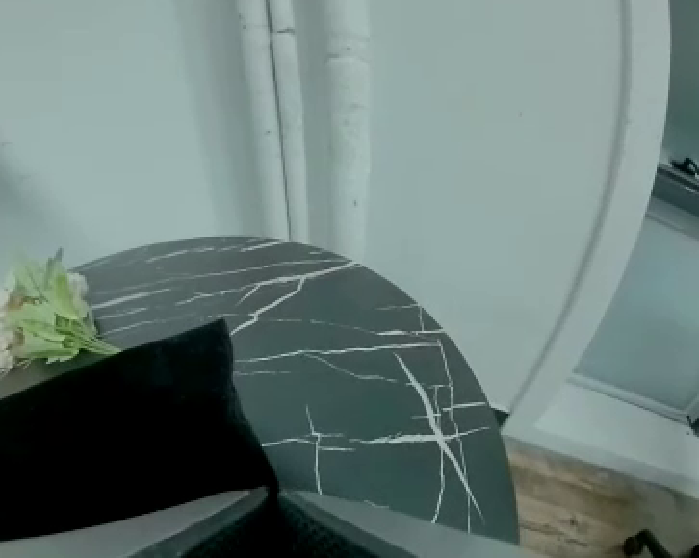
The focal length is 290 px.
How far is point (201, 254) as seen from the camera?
1.451ft

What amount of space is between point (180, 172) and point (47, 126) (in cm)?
36.7

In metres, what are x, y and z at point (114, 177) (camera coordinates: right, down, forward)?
(-0.524, -0.272, 0.552)

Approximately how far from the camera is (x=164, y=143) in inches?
26.47

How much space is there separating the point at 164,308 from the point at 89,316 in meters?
0.087

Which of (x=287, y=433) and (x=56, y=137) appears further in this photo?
(x=56, y=137)

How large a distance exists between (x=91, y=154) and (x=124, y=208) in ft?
0.489

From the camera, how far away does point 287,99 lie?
576mm

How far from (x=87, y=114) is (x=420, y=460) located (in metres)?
0.833

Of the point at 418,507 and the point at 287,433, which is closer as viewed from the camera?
the point at 418,507

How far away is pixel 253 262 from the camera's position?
40.6cm

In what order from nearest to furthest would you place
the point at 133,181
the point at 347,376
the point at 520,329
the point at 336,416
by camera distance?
the point at 336,416, the point at 347,376, the point at 133,181, the point at 520,329

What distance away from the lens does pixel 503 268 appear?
2.420 feet

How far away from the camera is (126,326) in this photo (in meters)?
0.261

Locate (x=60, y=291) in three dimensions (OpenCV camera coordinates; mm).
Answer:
(-294, -5, 213)

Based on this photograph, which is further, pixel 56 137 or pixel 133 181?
pixel 133 181

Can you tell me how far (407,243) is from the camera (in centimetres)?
76.6

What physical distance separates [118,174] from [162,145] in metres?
0.157

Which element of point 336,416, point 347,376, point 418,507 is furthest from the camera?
point 347,376

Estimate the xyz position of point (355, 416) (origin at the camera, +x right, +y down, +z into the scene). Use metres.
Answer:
(0.007, 0.089, 0.180)

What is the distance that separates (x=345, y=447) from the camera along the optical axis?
0.518ft

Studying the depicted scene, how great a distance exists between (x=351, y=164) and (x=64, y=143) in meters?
0.599

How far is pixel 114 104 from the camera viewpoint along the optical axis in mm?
522
